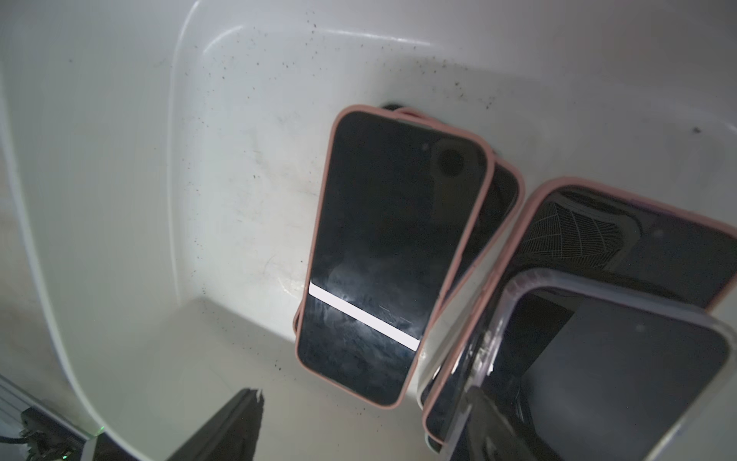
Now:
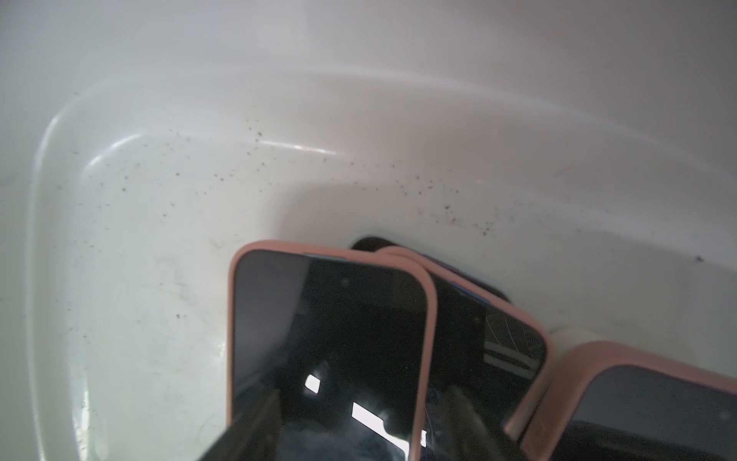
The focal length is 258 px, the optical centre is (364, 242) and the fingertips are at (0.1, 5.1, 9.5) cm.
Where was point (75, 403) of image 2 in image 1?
[191, 238]
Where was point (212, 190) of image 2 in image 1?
[280, 76]
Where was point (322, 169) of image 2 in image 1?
[359, 54]
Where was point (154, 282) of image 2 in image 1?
[240, 150]
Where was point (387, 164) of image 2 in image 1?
[410, 47]
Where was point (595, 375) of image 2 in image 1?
[549, 193]
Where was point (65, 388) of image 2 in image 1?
[185, 225]
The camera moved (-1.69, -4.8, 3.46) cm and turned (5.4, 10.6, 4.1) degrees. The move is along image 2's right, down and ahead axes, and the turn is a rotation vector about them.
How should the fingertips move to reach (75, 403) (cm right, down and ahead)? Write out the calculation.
Match in image 1: (191, 238)
Lens distortion: small, but non-square pixels can throw off triangulation
Estimated depth ≈ 11.9 cm
Right of the camera ≈ -13.4 cm
Down from the camera ≈ 6.9 cm
Offset = (right, down, depth) - fingertips = (-13.4, 6.9, 11.9) - (0.1, 5.1, 9.5) = (-13.5, 1.8, 2.4) cm
Between the fingers? no
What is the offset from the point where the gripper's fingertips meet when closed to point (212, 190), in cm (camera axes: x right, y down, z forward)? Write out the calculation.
Match in image 1: (280, 76)
Lens distortion: small, but non-square pixels can throw off triangulation
Estimated depth ≈ 10.3 cm
Right of the camera ≈ -6.1 cm
Down from the camera ≈ -1.9 cm
Offset = (right, down, depth) - fingertips = (-6.1, -1.9, 10.3) - (0.1, 5.1, 9.5) = (-6.2, -7.0, 0.8) cm
Between the fingers? no
